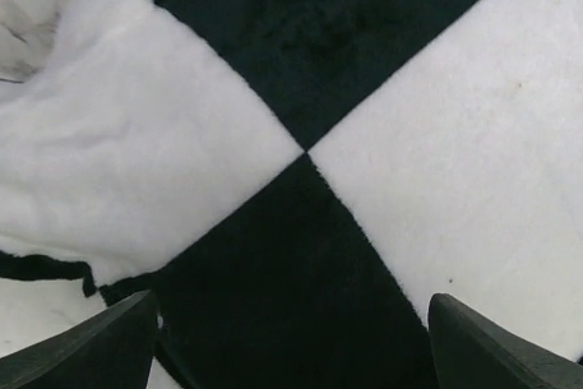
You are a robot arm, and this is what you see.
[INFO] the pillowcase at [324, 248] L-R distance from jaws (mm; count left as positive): -10
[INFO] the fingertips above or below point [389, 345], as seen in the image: above
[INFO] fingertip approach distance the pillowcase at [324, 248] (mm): 39
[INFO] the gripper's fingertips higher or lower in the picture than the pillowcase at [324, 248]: lower
